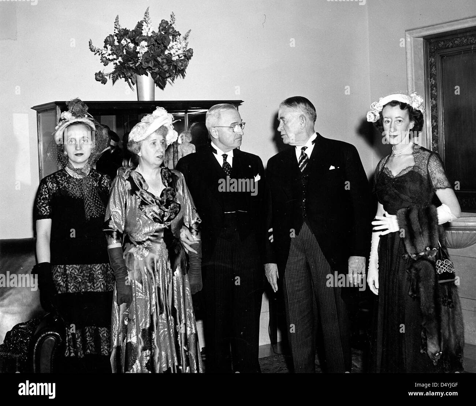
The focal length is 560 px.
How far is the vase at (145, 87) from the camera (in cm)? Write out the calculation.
Edges: (145, 75), (145, 101)
True size ≈ 19.0 cm
Apparent size = 101 - 75 = 26 px
Distance from the camera = focal length × true size / apparent size = 560 × 19.0 / 26 = 409.2 cm
